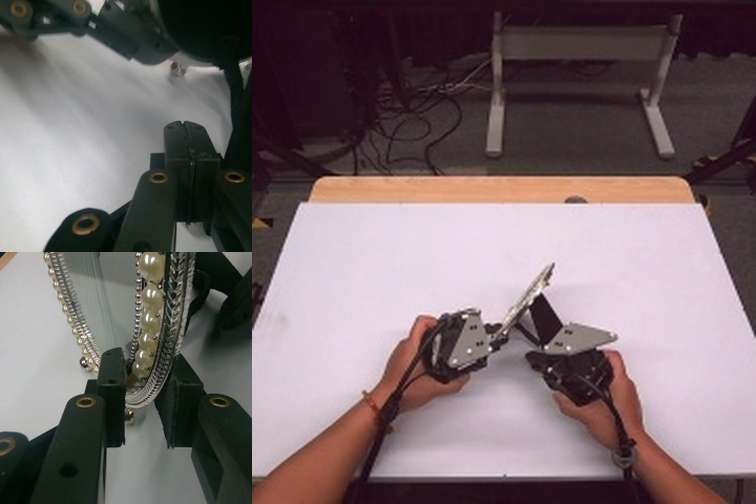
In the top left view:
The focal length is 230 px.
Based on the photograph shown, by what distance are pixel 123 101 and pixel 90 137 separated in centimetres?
3.3

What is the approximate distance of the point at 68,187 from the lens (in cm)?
12.8

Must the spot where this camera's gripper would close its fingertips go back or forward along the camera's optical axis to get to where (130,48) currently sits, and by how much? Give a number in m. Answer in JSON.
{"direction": "forward", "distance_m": 0.021}

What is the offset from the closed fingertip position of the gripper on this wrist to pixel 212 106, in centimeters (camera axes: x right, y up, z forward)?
(3.1, 2.0, 3.7)

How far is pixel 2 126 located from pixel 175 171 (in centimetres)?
12.4

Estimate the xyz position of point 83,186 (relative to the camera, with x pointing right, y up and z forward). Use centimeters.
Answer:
(-2.2, -3.2, 12.8)

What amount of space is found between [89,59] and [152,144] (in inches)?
3.56

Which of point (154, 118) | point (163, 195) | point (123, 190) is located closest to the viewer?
point (163, 195)

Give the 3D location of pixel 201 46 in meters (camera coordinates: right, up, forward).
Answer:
(0.040, 0.043, 0.118)

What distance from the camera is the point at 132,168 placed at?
5.10 inches

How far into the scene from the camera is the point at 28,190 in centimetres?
13.1

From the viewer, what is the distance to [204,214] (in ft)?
0.252

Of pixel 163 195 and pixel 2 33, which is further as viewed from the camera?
pixel 2 33

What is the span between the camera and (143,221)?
2.10 inches

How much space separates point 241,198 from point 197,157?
0.021 metres

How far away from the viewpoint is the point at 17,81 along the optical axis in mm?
179

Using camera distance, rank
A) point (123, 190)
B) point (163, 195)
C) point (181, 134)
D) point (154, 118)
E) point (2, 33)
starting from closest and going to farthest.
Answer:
point (163, 195), point (181, 134), point (123, 190), point (154, 118), point (2, 33)

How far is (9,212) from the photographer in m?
0.125

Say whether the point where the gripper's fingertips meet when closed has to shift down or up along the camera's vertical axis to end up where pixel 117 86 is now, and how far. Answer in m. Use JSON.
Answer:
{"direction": "up", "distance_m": 0.034}

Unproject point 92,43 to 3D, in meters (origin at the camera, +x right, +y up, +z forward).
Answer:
(-0.026, 0.068, 0.195)

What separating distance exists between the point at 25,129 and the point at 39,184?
39 millimetres

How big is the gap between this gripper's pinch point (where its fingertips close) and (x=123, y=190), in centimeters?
4.2

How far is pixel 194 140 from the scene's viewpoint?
0.282ft

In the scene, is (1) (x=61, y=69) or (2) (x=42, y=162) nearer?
(2) (x=42, y=162)

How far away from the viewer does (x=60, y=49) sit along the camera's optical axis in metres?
0.194

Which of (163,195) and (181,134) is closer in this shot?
(163,195)

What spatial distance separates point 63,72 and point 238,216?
15.8 cm
